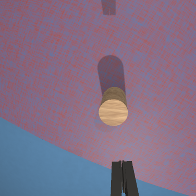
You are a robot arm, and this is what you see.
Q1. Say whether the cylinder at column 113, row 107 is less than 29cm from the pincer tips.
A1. Yes.

